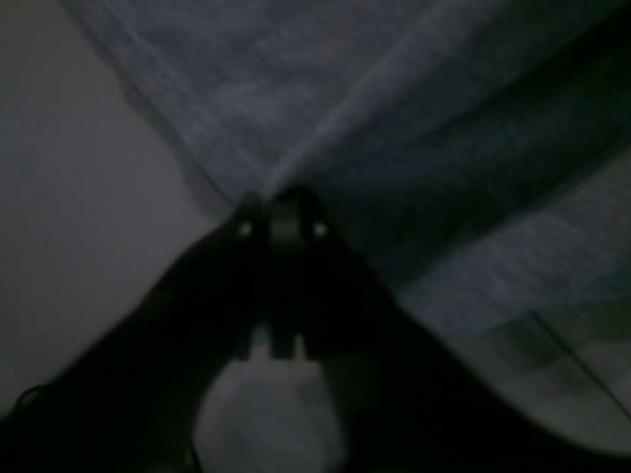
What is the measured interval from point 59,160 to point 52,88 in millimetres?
51

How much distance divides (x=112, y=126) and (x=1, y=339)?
0.19m

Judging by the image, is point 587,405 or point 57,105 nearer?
point 587,405

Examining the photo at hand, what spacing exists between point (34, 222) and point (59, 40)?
0.13 m

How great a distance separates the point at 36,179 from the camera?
0.26 m

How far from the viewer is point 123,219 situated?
238mm

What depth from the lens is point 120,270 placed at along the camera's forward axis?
0.24 meters

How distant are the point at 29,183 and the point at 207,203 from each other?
15.9cm

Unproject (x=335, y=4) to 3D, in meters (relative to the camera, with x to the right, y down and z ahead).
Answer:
(0.008, -0.103, 0.176)

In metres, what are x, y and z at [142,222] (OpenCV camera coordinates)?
(-0.106, -0.008, 0.233)

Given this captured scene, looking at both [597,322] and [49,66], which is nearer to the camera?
[597,322]

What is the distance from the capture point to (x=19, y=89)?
0.886 ft

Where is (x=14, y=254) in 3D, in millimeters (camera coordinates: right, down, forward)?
(-225, 14, 274)

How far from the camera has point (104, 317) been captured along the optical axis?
24.5 cm

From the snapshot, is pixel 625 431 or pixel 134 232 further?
pixel 134 232

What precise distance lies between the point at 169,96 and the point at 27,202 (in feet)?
0.50

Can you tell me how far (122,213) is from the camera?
0.781 feet

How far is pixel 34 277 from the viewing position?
26.7 cm

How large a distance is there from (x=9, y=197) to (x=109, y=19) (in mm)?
154

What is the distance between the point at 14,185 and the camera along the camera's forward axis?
0.27m

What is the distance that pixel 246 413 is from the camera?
20.2cm
